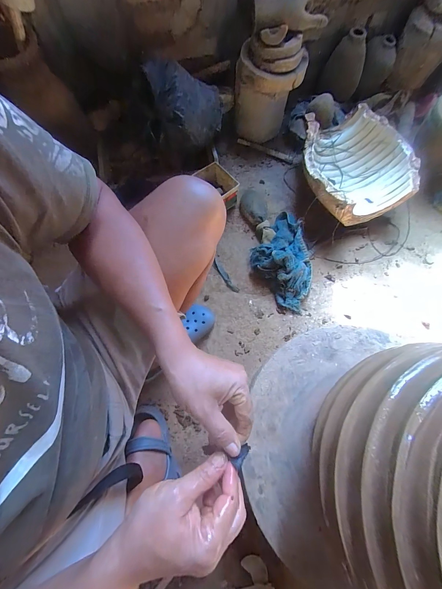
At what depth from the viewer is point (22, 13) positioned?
54.3cm

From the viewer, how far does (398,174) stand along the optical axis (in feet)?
2.522

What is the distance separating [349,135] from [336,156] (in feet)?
0.222

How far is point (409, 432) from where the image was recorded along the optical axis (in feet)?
0.630

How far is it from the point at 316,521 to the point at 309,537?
24 mm

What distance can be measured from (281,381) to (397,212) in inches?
29.93

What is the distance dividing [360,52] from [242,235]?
0.699 metres

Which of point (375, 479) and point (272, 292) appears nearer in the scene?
point (375, 479)

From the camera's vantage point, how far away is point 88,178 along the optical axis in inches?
11.06

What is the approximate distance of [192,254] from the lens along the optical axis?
39.2 cm

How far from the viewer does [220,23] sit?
2.343ft

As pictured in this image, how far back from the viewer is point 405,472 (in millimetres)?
180

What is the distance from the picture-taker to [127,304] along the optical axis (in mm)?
325

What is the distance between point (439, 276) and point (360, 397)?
2.595 ft

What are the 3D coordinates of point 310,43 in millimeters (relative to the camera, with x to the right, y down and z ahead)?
(300, -842, 846)

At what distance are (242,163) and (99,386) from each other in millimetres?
854

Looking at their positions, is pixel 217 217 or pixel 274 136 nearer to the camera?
pixel 217 217

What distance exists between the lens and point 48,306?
0.783ft

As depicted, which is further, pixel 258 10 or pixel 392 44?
pixel 392 44

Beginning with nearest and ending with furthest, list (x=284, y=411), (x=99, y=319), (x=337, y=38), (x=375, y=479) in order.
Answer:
(x=375, y=479), (x=99, y=319), (x=284, y=411), (x=337, y=38)

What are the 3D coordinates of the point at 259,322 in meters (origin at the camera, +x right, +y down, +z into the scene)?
(0.114, 0.082, 0.747)

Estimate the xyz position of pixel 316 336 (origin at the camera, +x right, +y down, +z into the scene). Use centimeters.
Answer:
(17.6, 7.6, 46.4)

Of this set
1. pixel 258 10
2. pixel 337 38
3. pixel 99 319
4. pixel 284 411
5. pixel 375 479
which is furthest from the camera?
pixel 337 38
